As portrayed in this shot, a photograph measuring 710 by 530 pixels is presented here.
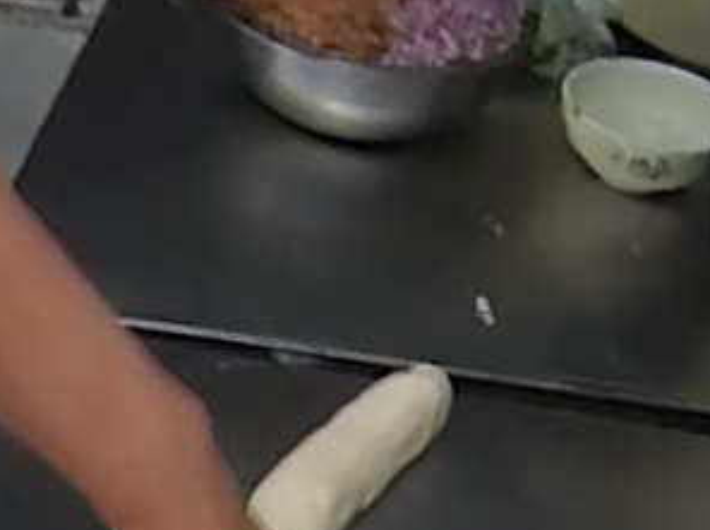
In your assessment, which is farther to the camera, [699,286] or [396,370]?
[699,286]

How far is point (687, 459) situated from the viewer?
86.0 cm

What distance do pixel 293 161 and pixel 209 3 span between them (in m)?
0.14

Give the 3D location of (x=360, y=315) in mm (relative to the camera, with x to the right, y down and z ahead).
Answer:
(4, 38, 1109)

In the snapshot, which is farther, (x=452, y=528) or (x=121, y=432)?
(x=452, y=528)

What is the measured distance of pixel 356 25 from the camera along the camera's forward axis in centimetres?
103.5

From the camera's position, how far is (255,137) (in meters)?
1.09

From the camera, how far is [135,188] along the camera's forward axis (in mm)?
1136

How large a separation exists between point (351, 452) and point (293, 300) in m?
0.40

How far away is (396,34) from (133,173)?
0.25 meters

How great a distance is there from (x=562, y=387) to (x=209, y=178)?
1.202 ft

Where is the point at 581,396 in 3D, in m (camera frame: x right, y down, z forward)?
(0.135, 0.079, 0.876)

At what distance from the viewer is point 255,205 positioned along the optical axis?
111.2cm

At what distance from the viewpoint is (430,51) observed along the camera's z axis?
1.01 meters

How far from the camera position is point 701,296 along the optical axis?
3.326ft

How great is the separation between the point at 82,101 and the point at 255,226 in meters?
0.17

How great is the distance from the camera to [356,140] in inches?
41.26

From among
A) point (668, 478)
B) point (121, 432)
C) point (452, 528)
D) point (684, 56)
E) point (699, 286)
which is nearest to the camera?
point (121, 432)

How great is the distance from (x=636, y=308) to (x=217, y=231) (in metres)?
0.33

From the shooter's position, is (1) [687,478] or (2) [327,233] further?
(2) [327,233]

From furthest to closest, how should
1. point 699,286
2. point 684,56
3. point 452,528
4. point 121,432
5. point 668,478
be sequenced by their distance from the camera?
point 684,56
point 699,286
point 668,478
point 452,528
point 121,432

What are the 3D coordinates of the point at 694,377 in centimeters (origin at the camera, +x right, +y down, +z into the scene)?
(22.2, 7.4, 96.2)

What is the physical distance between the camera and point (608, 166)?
1.04 meters
